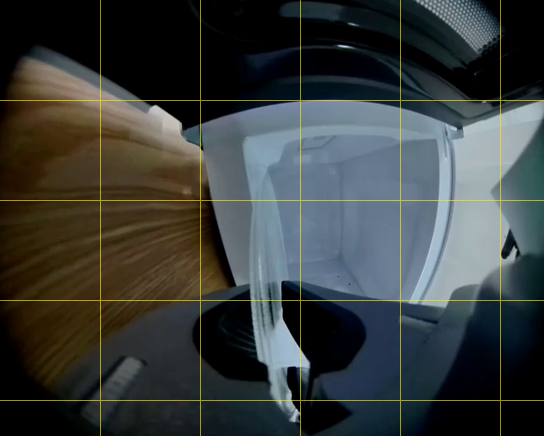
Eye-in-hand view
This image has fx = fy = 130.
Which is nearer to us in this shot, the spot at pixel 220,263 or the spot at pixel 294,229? The spot at pixel 220,263
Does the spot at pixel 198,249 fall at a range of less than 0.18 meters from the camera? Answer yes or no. Yes
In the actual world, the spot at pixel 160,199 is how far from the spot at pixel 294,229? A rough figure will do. 0.31 meters
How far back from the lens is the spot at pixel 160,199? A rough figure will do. 0.06 meters
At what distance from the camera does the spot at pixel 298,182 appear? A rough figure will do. 0.31 meters
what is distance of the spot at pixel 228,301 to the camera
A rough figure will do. 0.07 meters
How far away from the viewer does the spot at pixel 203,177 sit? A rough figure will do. 0.10 meters
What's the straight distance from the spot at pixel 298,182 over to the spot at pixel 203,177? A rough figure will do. 0.25 meters
